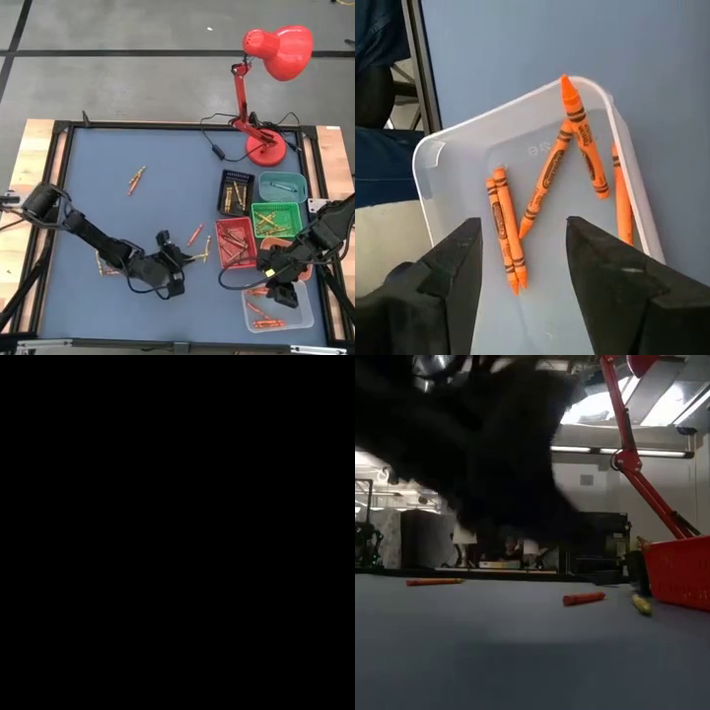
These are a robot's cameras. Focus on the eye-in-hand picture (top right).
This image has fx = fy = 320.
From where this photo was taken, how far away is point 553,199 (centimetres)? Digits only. 23.0
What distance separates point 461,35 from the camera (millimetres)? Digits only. 252
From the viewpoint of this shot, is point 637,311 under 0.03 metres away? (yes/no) No.
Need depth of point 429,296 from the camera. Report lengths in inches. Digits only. 2.1
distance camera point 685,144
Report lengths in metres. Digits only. 0.193
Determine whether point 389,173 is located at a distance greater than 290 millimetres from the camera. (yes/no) Yes.
